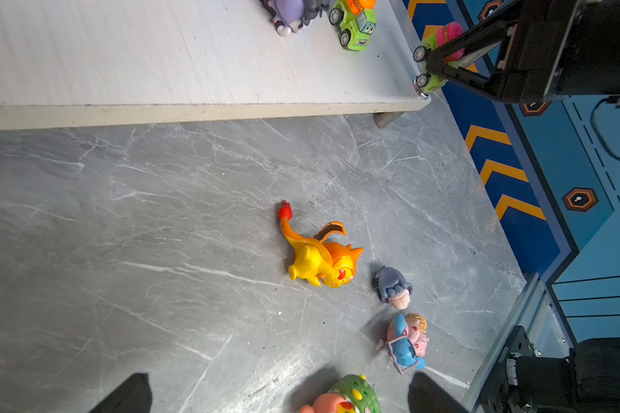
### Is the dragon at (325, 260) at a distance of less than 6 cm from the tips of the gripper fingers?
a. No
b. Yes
a. No

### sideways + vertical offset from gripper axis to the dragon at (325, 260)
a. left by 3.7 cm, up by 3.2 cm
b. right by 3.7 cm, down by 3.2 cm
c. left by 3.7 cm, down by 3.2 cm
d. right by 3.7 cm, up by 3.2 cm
b. right by 3.7 cm, down by 3.2 cm

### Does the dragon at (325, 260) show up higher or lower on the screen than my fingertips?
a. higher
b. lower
a. higher

